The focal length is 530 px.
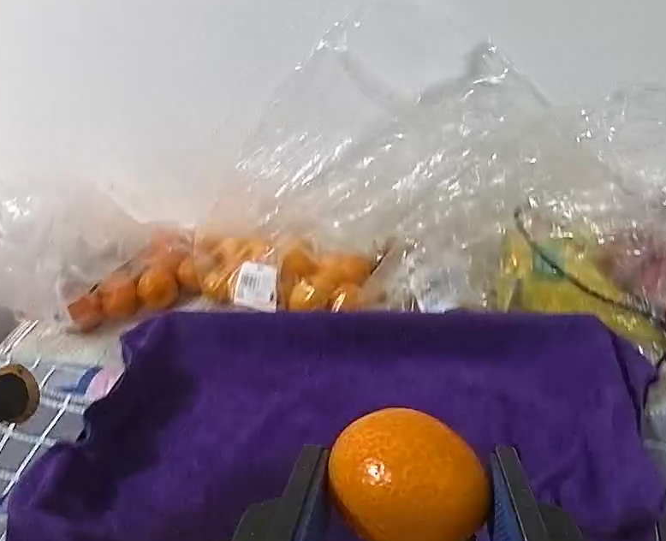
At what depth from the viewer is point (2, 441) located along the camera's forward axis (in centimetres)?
35.6

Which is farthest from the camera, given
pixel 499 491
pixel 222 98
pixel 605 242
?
pixel 222 98

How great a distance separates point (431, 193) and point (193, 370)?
22.8 cm

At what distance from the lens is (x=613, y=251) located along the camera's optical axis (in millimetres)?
327

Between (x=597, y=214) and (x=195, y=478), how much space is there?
0.315 m

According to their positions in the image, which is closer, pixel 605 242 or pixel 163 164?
pixel 605 242

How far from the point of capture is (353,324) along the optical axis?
36.8cm

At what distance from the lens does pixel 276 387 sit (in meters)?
0.363

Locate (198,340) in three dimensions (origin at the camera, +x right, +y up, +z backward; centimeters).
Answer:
(-10.5, -5.2, -39.6)

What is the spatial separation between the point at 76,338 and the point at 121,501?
0.235 m

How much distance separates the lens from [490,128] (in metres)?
0.383

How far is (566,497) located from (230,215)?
1.165 feet

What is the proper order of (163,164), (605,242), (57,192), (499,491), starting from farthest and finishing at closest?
1. (163,164)
2. (57,192)
3. (605,242)
4. (499,491)

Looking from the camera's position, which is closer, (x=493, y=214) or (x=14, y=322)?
(x=493, y=214)

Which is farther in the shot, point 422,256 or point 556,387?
point 422,256

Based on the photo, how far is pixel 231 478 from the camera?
294 mm

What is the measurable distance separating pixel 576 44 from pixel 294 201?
0.895 feet

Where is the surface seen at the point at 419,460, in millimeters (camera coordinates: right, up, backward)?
(17, -37, -98)

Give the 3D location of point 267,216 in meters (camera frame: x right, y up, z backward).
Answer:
(-0.057, 0.047, -0.456)

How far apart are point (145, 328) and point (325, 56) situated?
24.5 centimetres

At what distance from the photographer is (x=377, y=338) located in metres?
0.363

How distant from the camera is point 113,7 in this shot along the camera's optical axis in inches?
18.09

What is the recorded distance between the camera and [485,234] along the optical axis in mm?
380
